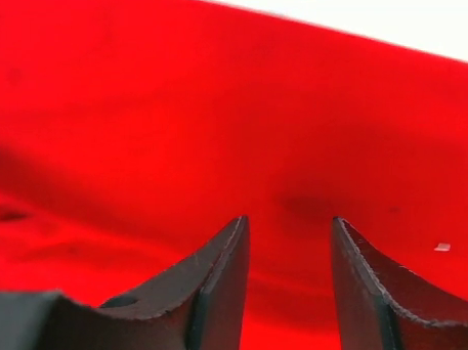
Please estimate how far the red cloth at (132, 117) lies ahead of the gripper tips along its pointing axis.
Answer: About 0.038 metres.
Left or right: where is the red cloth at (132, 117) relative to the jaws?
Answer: Hmm, left.
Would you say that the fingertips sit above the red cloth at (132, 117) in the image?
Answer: No.
